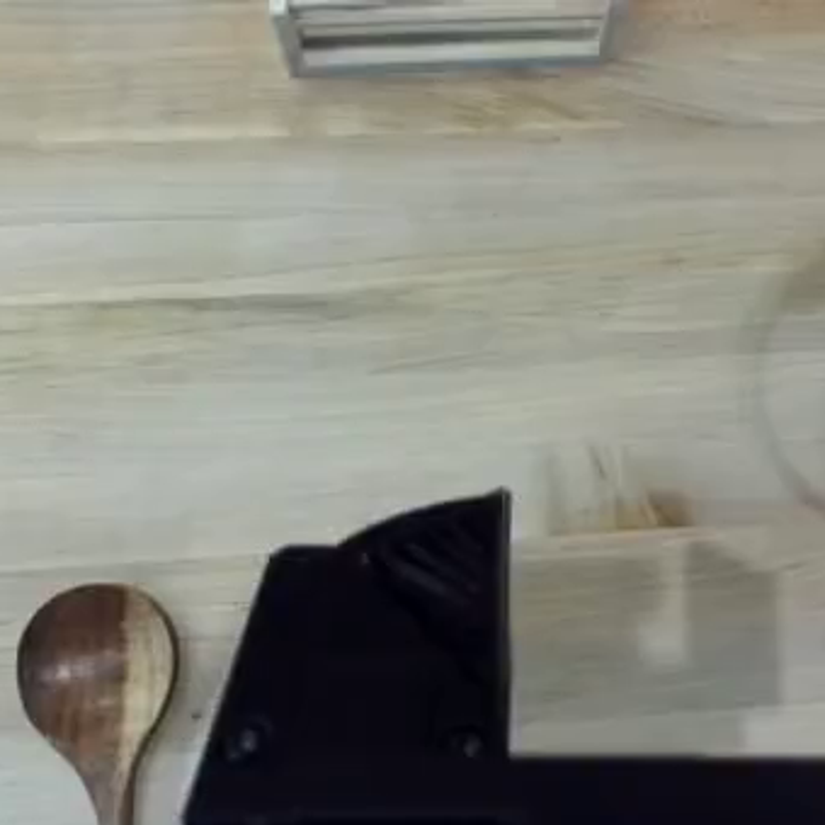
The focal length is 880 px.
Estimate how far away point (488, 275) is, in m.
0.480
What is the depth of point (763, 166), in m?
0.503
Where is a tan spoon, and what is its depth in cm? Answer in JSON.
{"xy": [98, 641], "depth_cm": 41.7}
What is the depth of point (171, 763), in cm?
41.8
